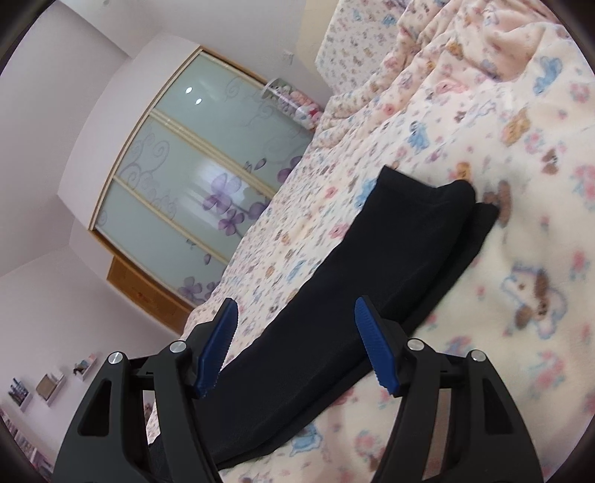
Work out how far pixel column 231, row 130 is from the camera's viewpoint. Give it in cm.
201.0 centimeters
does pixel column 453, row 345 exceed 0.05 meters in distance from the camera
yes
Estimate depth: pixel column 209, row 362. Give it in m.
0.071 meters
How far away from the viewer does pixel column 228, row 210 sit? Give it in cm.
221.8 centimeters
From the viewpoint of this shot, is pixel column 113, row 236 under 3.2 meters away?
yes
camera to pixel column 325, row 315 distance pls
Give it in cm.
20.4 centimeters
